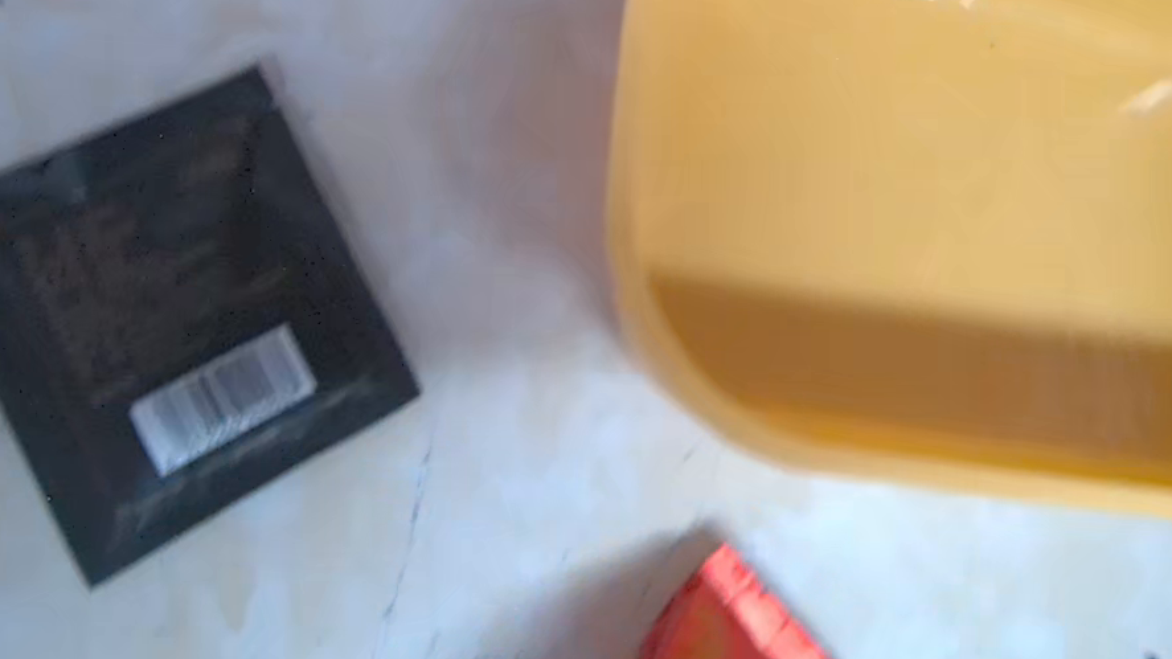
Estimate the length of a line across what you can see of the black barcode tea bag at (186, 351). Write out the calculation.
True span ≈ 8.7 cm
Edge pixels: (83, 140), (253, 488)
Span in pixels = √((253 - 83)² + (488 - 140)²) = 387 px
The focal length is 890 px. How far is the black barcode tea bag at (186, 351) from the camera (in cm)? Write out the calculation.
Distance from the camera = focal length × true span / span in pixels = 890 × 8.7 / 387 = 20.0 cm
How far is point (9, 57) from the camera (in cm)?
21.6
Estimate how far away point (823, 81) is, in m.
0.27
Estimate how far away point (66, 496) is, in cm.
19.6
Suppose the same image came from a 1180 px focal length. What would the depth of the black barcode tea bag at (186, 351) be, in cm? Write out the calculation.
Distance from the camera = focal length × true span / span in pixels = 1180 × 8.7 / 387 = 26.5 cm
